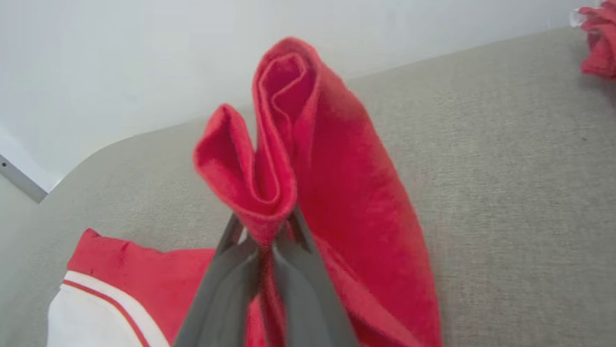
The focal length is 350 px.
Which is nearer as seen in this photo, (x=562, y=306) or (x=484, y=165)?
(x=562, y=306)

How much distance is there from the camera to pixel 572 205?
0.558 ft

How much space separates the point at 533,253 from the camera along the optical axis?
161 millimetres

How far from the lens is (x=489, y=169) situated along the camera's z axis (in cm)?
19.9

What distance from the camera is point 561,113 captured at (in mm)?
209

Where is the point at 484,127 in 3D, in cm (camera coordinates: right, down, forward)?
(10.9, -2.9, 22.2)

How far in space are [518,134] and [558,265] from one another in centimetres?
8.4

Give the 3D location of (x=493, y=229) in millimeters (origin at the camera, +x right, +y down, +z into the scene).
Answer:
(89, 27, 174)

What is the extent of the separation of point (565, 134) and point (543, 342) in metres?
0.119

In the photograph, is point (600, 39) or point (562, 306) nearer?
point (562, 306)

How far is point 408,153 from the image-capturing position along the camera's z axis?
23.1cm

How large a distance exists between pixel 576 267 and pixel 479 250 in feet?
0.121

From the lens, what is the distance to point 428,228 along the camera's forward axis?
0.187 m

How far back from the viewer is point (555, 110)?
21.2cm

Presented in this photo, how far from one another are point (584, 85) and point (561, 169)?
72mm

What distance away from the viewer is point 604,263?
0.150 m

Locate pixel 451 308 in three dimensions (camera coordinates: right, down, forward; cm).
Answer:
(6.2, 5.8, 15.6)

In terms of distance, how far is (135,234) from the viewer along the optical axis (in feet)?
0.939

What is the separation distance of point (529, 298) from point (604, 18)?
0.168m
